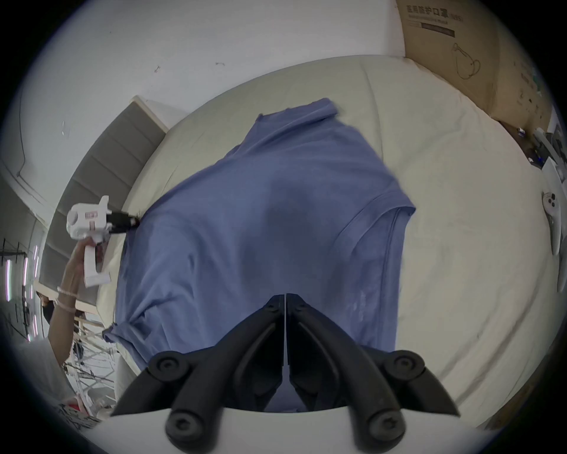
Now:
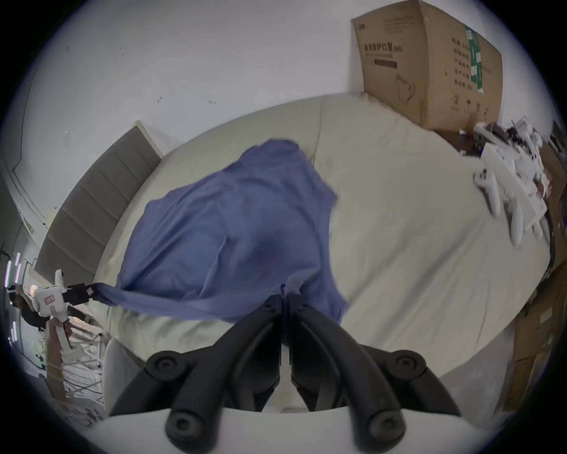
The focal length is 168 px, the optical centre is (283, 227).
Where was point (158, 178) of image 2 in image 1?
[158, 158]
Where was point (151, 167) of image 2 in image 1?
[154, 144]
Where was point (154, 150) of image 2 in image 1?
[157, 124]
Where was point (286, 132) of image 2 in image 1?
[321, 94]
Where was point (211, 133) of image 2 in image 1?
[221, 99]
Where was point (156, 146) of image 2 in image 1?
[160, 120]
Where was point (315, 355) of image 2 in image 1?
on the gripper
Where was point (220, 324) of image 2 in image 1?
hidden
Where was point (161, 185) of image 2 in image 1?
[159, 167]
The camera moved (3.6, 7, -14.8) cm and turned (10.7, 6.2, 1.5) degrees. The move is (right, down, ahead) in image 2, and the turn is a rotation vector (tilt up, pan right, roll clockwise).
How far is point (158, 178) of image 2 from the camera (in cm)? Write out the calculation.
Same point in image 1: (158, 158)
Lens distortion: too large to triangulate
Depth ≈ 71.2 cm
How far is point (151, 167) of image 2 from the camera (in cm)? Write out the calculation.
Same point in image 1: (154, 144)
Lens distortion: too large to triangulate
Depth ≈ 90.2 cm
